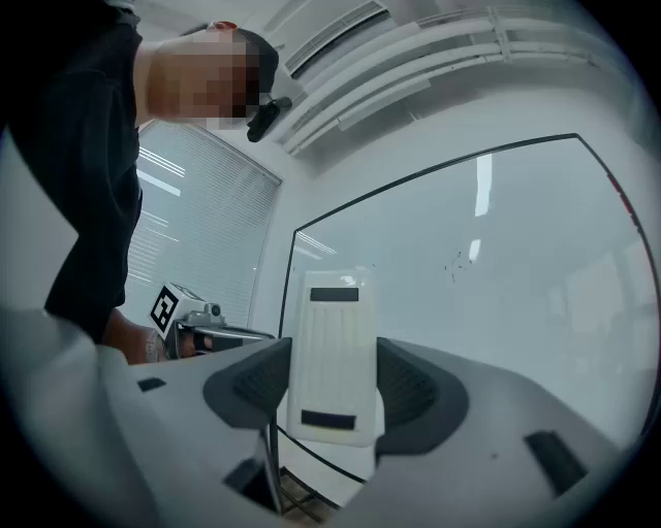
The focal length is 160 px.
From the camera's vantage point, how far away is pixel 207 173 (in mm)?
765

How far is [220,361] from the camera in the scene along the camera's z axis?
0.050m

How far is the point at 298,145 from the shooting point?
3.974 ft

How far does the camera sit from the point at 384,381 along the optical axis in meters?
0.077

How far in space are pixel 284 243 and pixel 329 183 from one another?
66.3 cm

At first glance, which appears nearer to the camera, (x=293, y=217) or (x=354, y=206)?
(x=354, y=206)

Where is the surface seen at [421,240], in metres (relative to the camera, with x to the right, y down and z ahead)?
(0.233, -0.058, 0.368)

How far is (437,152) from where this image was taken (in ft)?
2.293

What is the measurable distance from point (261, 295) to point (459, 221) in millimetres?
1040

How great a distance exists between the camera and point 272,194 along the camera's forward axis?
111.3 cm

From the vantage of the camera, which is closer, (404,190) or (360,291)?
(360,291)

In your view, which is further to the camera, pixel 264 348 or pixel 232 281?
pixel 232 281

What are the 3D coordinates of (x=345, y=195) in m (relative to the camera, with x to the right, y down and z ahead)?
(0.101, -0.498, 1.084)

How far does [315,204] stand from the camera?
130.4 centimetres

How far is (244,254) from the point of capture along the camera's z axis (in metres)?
0.923

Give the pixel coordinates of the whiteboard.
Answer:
[485,310]

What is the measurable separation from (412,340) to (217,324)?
0.375 metres

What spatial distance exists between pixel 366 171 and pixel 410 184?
2.307 feet
